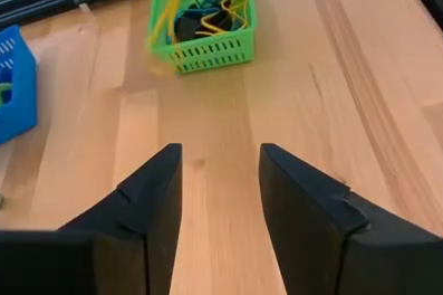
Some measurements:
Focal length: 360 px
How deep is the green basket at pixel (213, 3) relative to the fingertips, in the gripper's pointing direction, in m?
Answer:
That'd be 0.343 metres.
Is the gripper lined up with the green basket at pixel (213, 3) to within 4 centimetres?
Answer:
Yes
